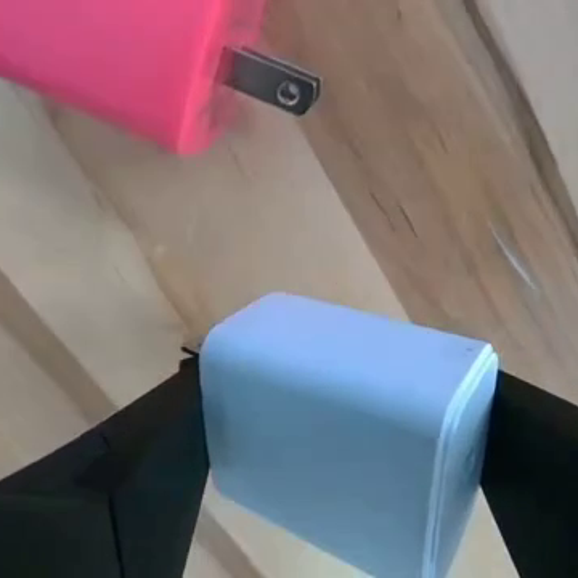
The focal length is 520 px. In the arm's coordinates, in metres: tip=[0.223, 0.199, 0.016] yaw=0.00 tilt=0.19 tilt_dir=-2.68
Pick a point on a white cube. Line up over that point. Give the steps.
White cube: at (334, 424)
Where the gripper would land: (345, 379)
Offset right in the image: about 0.000 m
Offset up in the image: about 0.009 m (measured in the arm's xy plane; from this camera angle, the point appears below the landing spot)
Image right, in the arm's axes = (cos(yaw), sin(yaw)) = (cos(0.00), sin(0.00)) = (1.000, 0.000)
Image up, in the arm's axes = (-sin(yaw), cos(yaw)) = (0.000, 1.000)
Move = offset right * image right + offset up * image up = 0.000 * (1.000, 0.000) + 0.009 * (0.000, 1.000) = (0.000, 0.009) m
Goal = tip + move = (0.223, 0.199) + (0.000, 0.009) = (0.223, 0.208) m
Length of the move = sqrt(0.000^2 + 0.009^2) = 0.009 m
Already lined up (within 0.02 m)? 0.009 < 0.02, so yes
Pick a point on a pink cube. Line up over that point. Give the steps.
Pink cube: at (111, 66)
Where the gripper would land: (345, 379)
Offset right in the image: about -0.039 m
Offset up in the image: about 0.060 m
Image right, in the arm's axes = (cos(yaw), sin(yaw)) = (cos(0.00), sin(0.00)) = (1.000, 0.000)
Image up, in the arm's axes = (-sin(yaw), cos(yaw)) = (0.000, 1.000)
Move = offset right * image right + offset up * image up = -0.039 * (1.000, 0.000) + 0.060 * (0.000, 1.000) = (-0.039, 0.060) m
Goal = tip + move = (0.223, 0.199) + (-0.039, 0.060) = (0.184, 0.259) m
Length of the move = sqrt((-0.039)^2 + 0.060^2) = 0.072 m
Already lined up (within 0.02 m)? 0.072 >= 0.02, so no
